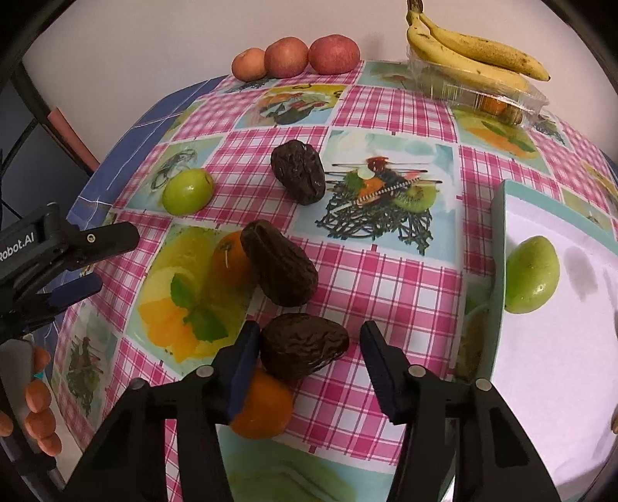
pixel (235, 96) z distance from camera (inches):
11
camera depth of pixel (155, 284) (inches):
7
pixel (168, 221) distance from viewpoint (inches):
8
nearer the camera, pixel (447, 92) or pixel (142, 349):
pixel (142, 349)
